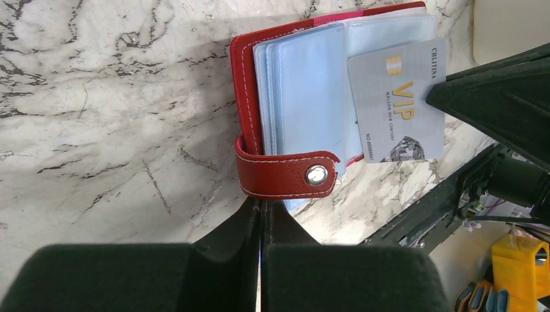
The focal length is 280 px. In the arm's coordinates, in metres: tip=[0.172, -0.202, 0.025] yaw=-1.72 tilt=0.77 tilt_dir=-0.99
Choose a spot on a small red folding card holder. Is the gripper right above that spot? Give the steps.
Small red folding card holder: pixel (272, 175)
Where the gripper would land: (247, 182)
Error right in the image ≈ -0.011 m, ignoring height (the point only appears right of the landing spot because of the viewpoint)
Error up in the image ≈ 0.025 m
Image right, in the arm's axes = (cos(yaw), sin(yaw)) = (cos(-1.72), sin(-1.72)) = (-0.149, -0.989)
Image up, in the arm's axes = (-sin(yaw), cos(yaw)) = (0.989, -0.149)
Move = error right * image right + error up * image up = -0.011 * (-0.149, -0.989) + 0.025 * (0.989, -0.149) = (0.026, 0.007) m
New position = tip + move = (0.172, -0.202) + (0.026, 0.007) = (0.198, -0.195) m
Distance to move = sqrt(0.026^2 + 0.007^2) = 0.027 m
Lined up (within 0.02 m)? 0.027 >= 0.02, so no
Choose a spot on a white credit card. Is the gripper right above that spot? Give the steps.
White credit card: pixel (395, 73)
Where the gripper would land: (247, 182)
Error right in the image ≈ 0.090 m
Error up in the image ≈ 0.058 m
Image right, in the arm's axes = (cos(yaw), sin(yaw)) = (cos(-1.72), sin(-1.72)) = (-0.149, -0.989)
Image up, in the arm's axes = (-sin(yaw), cos(yaw)) = (0.989, -0.149)
Move = error right * image right + error up * image up = 0.090 * (-0.149, -0.989) + 0.058 * (0.989, -0.149) = (0.044, -0.098) m
New position = tip + move = (0.172, -0.202) + (0.044, -0.098) = (0.216, -0.300) m
Distance to move = sqrt(0.044^2 + (-0.098)^2) = 0.107 m
Lined up (within 0.02 m)? 0.107 >= 0.02, so no
